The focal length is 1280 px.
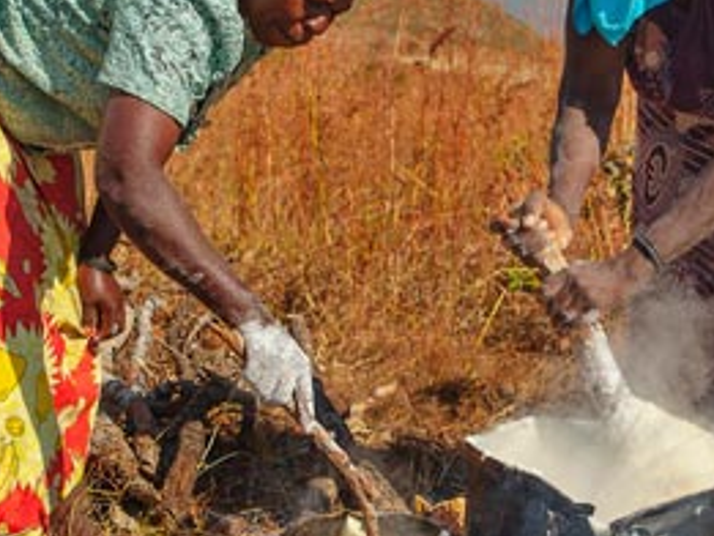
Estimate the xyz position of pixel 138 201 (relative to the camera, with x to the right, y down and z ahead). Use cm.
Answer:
(-35, -11, 205)

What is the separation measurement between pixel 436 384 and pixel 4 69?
2005 millimetres

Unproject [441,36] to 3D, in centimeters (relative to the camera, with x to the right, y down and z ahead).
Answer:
(29, -80, 438)

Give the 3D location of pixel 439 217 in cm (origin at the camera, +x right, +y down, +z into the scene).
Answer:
(28, -17, 439)

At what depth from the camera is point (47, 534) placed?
8.73ft

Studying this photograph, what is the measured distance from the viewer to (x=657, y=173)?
9.52 feet

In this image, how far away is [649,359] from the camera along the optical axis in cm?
315

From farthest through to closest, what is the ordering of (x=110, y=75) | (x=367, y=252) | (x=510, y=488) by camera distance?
(x=367, y=252), (x=510, y=488), (x=110, y=75)

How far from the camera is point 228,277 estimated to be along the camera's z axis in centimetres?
213

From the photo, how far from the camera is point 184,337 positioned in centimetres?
368

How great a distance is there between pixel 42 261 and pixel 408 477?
1392 mm

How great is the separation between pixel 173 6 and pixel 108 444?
4.44 ft

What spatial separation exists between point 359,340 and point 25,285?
5.84 feet

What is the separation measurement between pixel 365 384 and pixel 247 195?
0.91 m

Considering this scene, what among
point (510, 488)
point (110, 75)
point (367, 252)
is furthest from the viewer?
point (367, 252)

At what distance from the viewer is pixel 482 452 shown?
98.9 inches

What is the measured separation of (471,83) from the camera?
4594 millimetres

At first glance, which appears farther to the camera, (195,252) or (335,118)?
(335,118)

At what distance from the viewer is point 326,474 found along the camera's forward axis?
10.9ft

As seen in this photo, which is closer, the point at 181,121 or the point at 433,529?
the point at 181,121

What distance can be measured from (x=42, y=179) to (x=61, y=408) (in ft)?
1.57

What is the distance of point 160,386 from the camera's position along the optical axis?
343 centimetres

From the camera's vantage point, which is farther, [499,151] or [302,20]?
[499,151]
